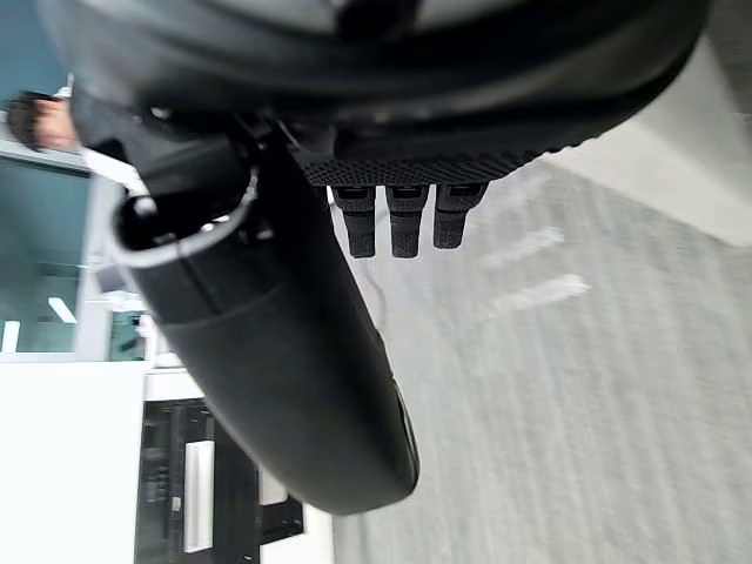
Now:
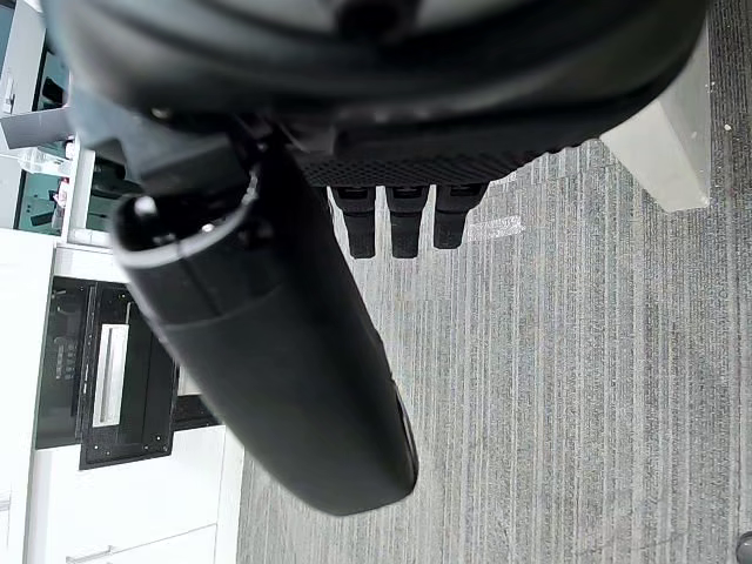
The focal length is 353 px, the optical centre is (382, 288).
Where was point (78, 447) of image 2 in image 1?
out of view
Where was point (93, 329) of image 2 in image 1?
[179, 449]
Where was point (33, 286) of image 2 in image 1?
[126, 413]
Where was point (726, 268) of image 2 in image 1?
out of view
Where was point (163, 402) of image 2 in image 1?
[248, 515]
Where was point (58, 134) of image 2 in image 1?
hidden
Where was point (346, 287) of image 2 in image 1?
on the gripper
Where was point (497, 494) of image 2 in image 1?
out of view
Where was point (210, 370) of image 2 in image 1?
on the gripper
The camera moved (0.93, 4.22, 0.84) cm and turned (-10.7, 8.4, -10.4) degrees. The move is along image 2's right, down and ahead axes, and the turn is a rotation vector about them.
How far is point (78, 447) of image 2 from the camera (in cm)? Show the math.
Same point in image 1: out of view, so can't triangulate
Depth ≈ 121.1 cm
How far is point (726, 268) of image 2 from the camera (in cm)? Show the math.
Same point in image 1: out of view, so can't triangulate
Depth ≈ 49.3 cm
